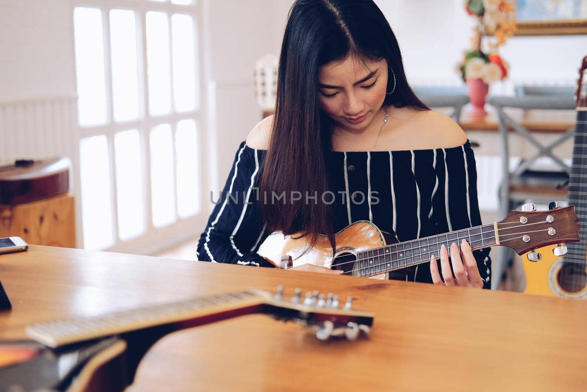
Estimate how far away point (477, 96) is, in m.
3.43
